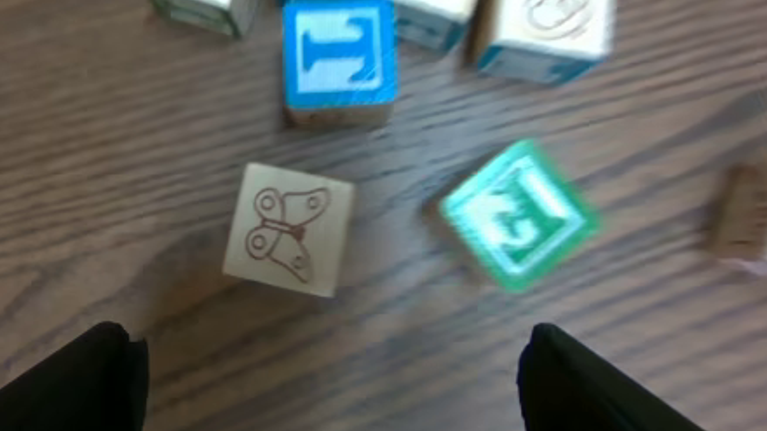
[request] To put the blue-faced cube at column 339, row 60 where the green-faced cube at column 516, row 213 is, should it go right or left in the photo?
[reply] right
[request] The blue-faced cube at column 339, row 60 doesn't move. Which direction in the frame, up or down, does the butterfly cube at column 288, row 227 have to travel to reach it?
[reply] up
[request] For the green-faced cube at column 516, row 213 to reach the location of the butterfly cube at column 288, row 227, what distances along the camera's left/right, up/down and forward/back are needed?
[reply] 5.9 centimetres to the left / 0.4 centimetres down / 0.3 centimetres forward
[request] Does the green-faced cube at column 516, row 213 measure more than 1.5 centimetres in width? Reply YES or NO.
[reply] YES
